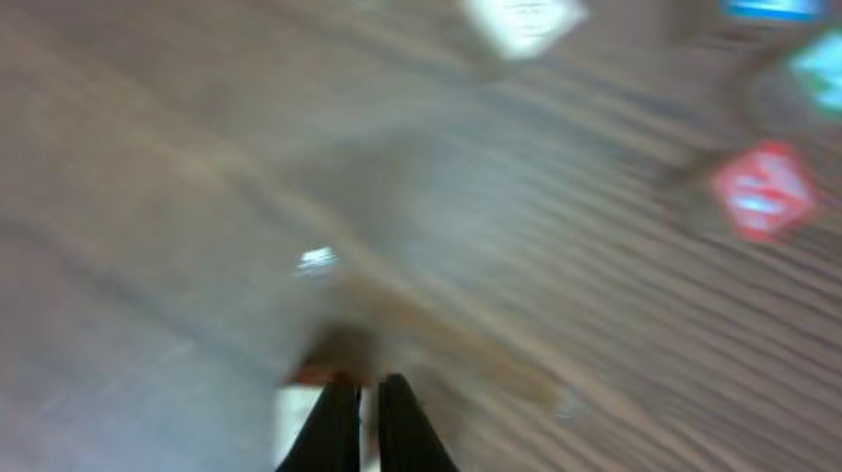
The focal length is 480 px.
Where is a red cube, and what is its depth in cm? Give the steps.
Pixel: (763, 192)
Opposite edges: (743, 154), (786, 227)
Size in pixels = sqrt((786 - 743)^2 + (227 - 154)^2) = 85 px
Physical size ≈ 3.4 cm
Depth = focal length * physical size / size in pixels = 480 * 3.4 / 85 = 19.2 cm
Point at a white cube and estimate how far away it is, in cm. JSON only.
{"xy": [522, 3], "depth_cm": 20.2}
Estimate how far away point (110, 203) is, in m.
0.204
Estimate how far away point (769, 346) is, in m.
0.208
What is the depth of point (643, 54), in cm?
20.4
